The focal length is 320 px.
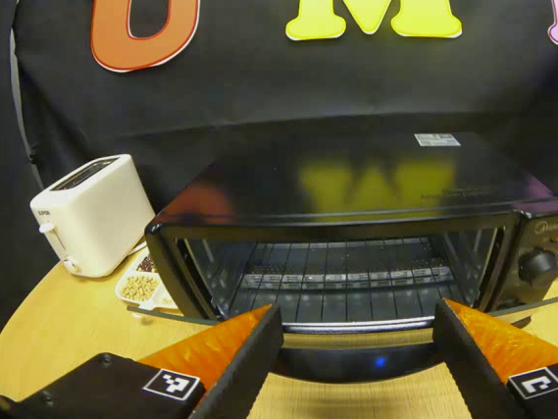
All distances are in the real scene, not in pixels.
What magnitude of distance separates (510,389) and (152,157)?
2.185ft

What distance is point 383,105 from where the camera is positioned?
0.48 meters

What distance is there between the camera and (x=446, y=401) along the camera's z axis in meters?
0.20

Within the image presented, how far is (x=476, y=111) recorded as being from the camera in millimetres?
429

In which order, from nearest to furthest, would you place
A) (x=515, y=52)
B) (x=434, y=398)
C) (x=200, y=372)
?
(x=200, y=372)
(x=434, y=398)
(x=515, y=52)

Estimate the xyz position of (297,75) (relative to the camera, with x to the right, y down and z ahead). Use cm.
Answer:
(2.2, -26.4, 50.2)

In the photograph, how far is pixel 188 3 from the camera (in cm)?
44.6

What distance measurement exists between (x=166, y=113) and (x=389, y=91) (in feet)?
1.39

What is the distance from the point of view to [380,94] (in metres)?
0.48

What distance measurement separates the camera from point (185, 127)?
0.57 metres

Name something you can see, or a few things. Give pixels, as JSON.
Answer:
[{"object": "white toaster", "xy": [90, 212]}, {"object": "black electric oven", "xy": [365, 212]}, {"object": "wire rack", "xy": [345, 279]}]

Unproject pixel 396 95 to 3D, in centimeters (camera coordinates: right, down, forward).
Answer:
(19.2, -21.9, 46.9)

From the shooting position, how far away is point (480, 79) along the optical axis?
400 millimetres

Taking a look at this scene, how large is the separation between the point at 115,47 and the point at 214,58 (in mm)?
234

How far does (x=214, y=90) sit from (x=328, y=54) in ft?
0.72

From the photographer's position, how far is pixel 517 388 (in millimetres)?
55

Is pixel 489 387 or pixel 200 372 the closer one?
pixel 489 387

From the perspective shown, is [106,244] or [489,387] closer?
[489,387]
